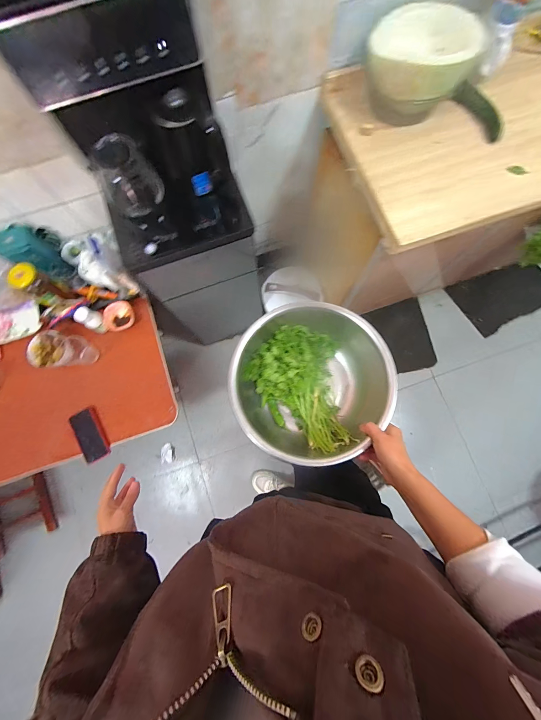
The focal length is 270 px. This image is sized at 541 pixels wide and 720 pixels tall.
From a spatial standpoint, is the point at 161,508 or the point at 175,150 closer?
the point at 175,150

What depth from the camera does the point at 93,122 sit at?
20.75 inches

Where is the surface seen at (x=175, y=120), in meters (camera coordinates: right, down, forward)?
(-0.191, -0.482, 0.541)

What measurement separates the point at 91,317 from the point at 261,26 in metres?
0.809

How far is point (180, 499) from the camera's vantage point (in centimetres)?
119.8

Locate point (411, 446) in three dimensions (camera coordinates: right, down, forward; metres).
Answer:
(0.669, 0.412, 1.272)

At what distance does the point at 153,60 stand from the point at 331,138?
0.479m

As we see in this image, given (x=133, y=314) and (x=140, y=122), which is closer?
(x=140, y=122)

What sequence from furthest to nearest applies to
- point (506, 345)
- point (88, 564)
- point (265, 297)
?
point (506, 345), point (265, 297), point (88, 564)

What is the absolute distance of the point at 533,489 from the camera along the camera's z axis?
120.8 cm

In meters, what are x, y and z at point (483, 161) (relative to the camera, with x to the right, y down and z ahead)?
(0.520, -0.486, 0.656)

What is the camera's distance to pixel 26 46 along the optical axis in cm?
40.3

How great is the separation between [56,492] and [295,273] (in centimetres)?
141.7

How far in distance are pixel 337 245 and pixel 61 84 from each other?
0.743 meters

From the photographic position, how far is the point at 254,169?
2.844 feet

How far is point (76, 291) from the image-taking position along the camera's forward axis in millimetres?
880

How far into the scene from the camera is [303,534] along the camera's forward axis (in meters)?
0.229

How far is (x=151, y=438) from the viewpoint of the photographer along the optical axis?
4.005 feet

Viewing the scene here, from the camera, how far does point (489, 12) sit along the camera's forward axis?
638 mm

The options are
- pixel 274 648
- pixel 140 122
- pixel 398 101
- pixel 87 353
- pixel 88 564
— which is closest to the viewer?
pixel 274 648

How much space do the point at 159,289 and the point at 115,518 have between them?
72.0 cm

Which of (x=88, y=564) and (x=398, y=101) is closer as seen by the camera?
(x=88, y=564)

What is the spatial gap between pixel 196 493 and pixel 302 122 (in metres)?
1.438
